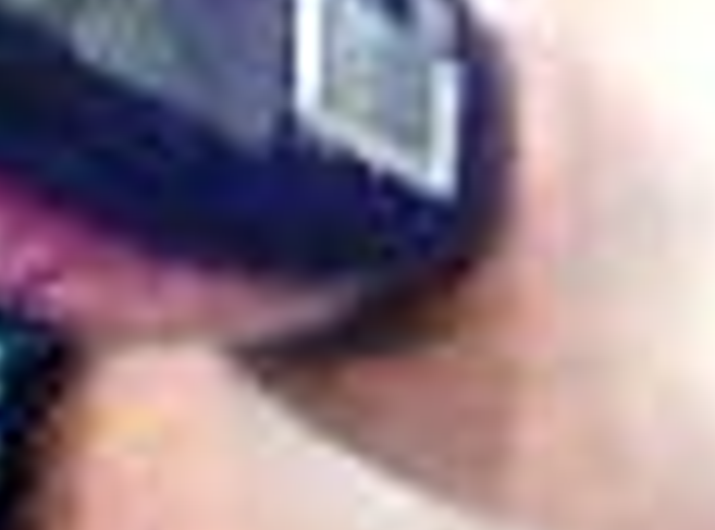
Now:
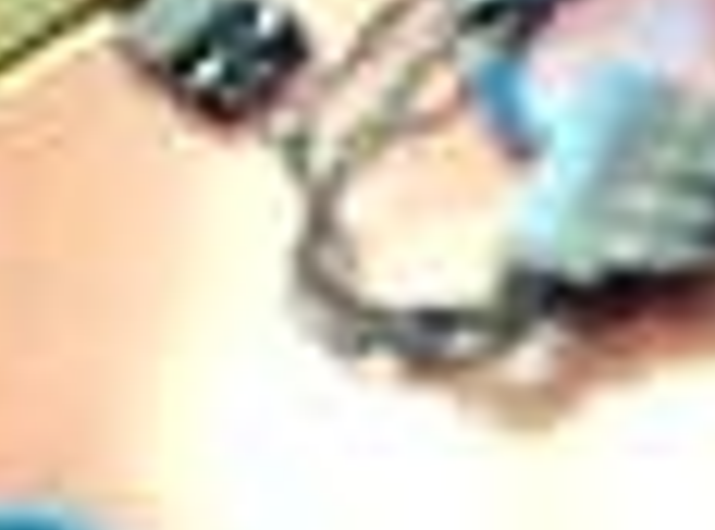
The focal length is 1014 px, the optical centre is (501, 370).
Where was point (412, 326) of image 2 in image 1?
out of view
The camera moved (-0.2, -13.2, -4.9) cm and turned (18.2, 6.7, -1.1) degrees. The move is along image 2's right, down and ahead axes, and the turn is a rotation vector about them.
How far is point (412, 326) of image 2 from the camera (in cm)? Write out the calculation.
Same point in image 1: out of view, so can't triangulate
Estimated depth ≈ 36.4 cm
